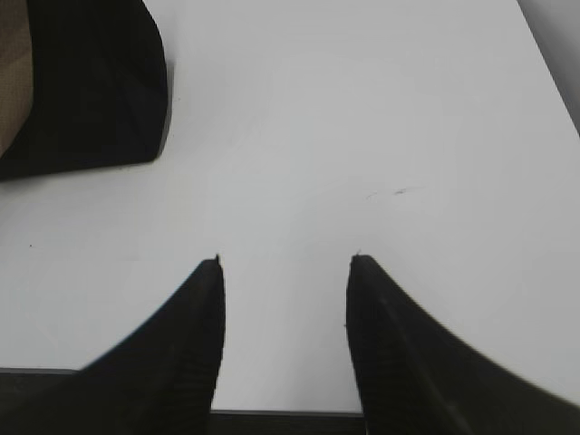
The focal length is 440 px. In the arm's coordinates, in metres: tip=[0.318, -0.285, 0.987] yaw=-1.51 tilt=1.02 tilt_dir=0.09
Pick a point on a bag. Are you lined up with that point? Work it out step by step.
Bag: at (91, 82)
Spot straight below the gripper: (299, 415)
Gap right in the picture ≈ -0.152 m
Gap up in the picture ≈ 0.225 m
Picture right, in the arm's axes = (cos(yaw), sin(yaw)) = (cos(-1.51), sin(-1.51)) = (0.061, -0.998)
Picture up, in the arm's axes = (-sin(yaw), cos(yaw)) = (0.998, 0.061)
Move = gap right · picture right + gap up · picture up = -0.152 · (0.061, -0.998) + 0.225 · (0.998, 0.061) = (0.215, 0.165) m
Target = tip + move = (0.318, -0.285) + (0.215, 0.165) = (0.533, -0.120) m
Distance to move = √(0.215² + 0.165²) = 0.271 m
Lined up (within 0.02 m)? 0.271 ≥ 0.02, so no
